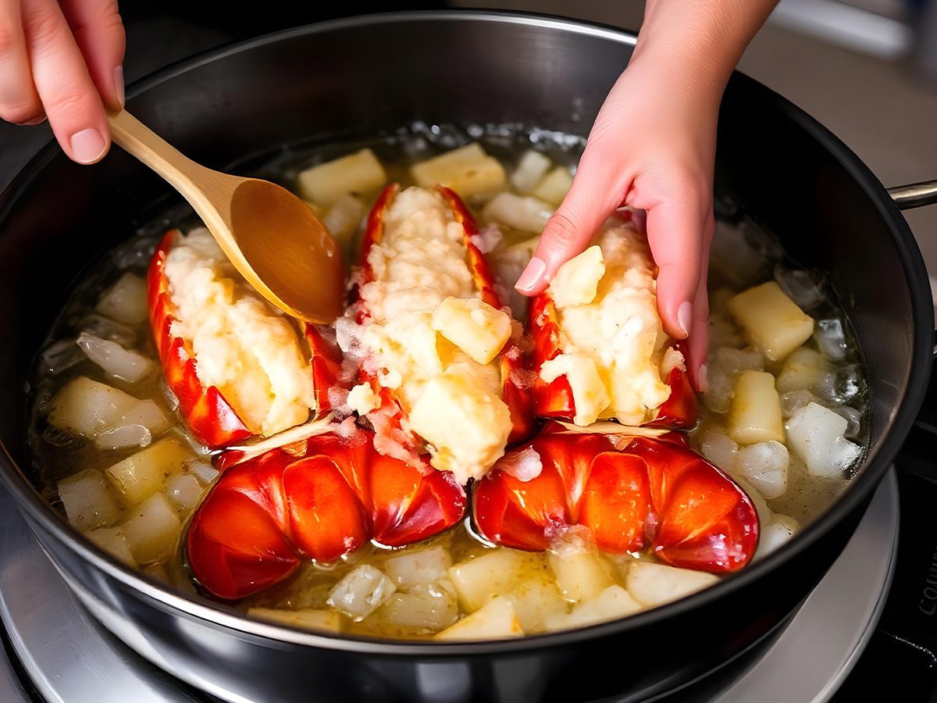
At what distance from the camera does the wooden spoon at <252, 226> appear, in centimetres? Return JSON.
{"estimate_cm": 57.5}
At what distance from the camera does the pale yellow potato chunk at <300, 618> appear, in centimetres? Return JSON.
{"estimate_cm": 49.3}
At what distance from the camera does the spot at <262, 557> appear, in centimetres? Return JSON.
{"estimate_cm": 51.2}
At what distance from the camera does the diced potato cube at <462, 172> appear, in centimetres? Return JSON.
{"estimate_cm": 67.0}
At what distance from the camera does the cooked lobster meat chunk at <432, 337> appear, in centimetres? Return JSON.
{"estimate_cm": 53.1}
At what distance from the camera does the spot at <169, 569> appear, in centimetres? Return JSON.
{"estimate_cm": 51.4}
